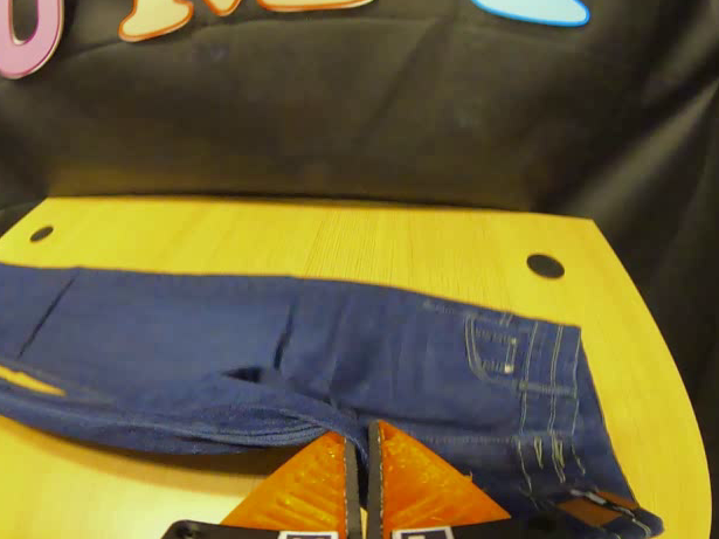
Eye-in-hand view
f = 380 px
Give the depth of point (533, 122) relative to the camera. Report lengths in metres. 0.450m
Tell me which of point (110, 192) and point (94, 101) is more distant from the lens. point (110, 192)
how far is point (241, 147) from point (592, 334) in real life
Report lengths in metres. 0.536m
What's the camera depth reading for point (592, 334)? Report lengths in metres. 0.367m
